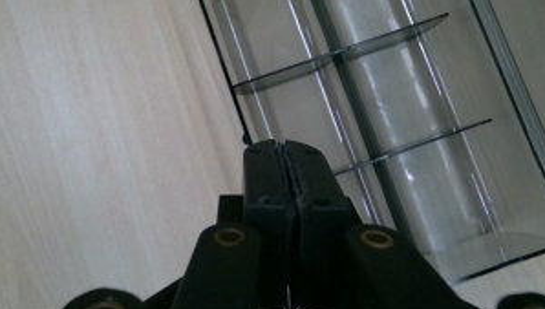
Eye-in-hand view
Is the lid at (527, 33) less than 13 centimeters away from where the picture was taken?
No.
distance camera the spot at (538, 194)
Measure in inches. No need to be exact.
9 inches.
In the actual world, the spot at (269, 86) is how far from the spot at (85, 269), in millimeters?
147 millimeters.
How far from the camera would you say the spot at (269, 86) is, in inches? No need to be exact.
9 inches.
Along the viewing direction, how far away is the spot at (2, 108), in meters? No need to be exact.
0.22 meters.
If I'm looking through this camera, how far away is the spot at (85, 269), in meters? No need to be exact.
0.22 meters.
